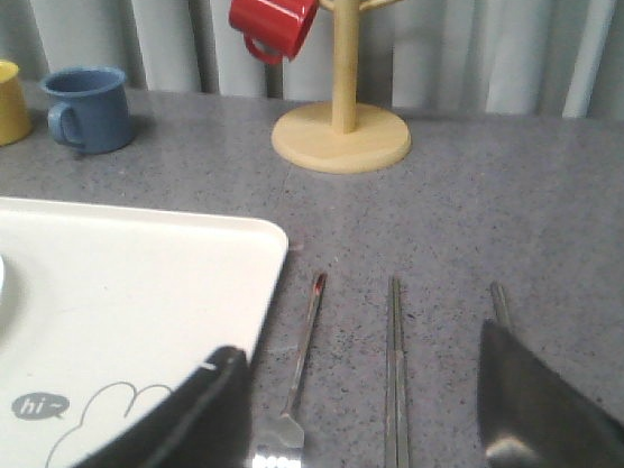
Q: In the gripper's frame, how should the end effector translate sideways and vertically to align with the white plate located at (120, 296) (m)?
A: The sideways and vertical offset from the gripper's axis to the white plate located at (120, 296) is 0.169 meters left and 0.109 meters down.
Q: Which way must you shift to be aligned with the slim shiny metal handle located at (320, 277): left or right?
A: Pretty sure it's left.
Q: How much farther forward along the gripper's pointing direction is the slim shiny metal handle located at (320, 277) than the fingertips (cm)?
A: Close to 27.5 centimeters.
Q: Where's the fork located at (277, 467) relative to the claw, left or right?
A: My answer: left.
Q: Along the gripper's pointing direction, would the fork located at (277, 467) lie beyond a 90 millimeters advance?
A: Yes.
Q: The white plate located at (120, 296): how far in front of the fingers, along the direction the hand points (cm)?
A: Approximately 24.8 centimeters.
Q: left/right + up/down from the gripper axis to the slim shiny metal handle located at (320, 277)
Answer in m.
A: It's 0.032 meters left and 0.107 meters down in the gripper's frame.
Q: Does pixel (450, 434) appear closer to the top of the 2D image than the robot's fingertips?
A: No.
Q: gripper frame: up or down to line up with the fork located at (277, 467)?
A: In the tool frame, the vertical direction toward the fork located at (277, 467) is down.
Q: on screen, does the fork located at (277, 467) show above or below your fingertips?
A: The fork located at (277, 467) appears below the fingertips in the picture.
